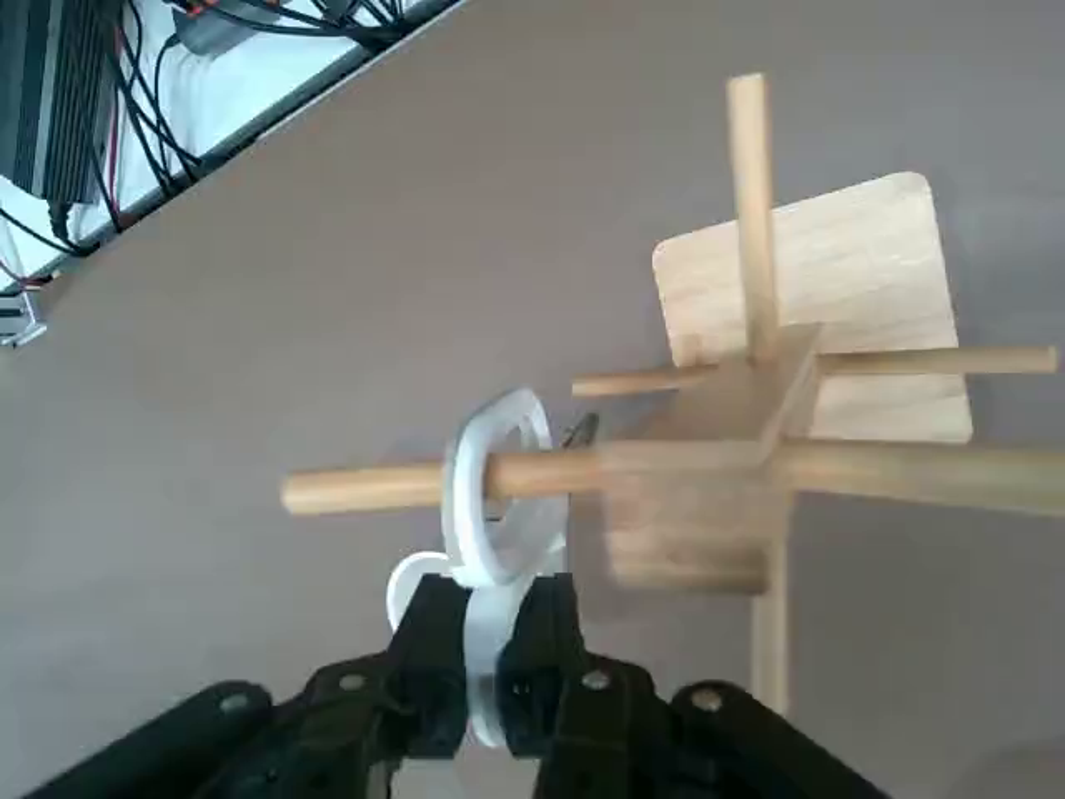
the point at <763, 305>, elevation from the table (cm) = 22.9
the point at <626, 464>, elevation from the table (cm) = 33.8
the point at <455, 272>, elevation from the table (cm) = 0.0
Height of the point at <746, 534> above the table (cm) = 33.7
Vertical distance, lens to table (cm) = 43.4
